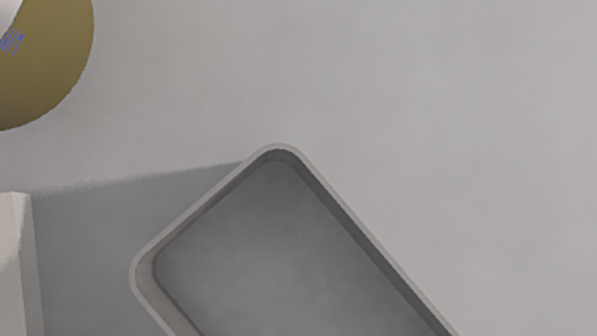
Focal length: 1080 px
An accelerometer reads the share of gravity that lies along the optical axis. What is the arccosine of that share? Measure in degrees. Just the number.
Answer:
4
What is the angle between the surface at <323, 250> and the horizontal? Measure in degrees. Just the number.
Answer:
0
